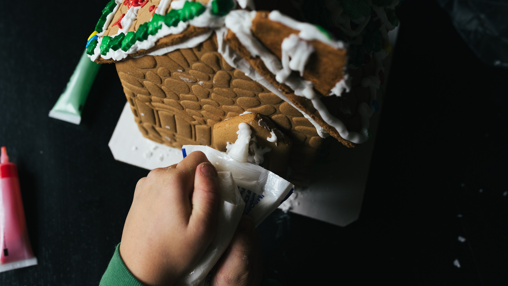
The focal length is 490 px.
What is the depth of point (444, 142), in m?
0.447
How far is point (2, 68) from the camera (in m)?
0.461
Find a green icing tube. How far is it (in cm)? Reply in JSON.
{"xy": [75, 91], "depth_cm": 43.9}
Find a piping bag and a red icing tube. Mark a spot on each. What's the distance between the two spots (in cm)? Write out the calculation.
Piping bag: pixel (233, 205), depth ≈ 28.4 cm
Red icing tube: pixel (10, 218), depth ≈ 39.7 cm
Offset in the image plane ≈ 18.4 cm
Depth offset = 39.7 − 28.4 = 11.3 cm
Straight-line distance = √(offset in the image plane² + depth offset²) = √(18.4² + 11.3²) = 21.6 cm
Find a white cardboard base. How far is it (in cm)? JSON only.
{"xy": [309, 200], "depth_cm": 41.7}
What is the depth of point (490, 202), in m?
0.428
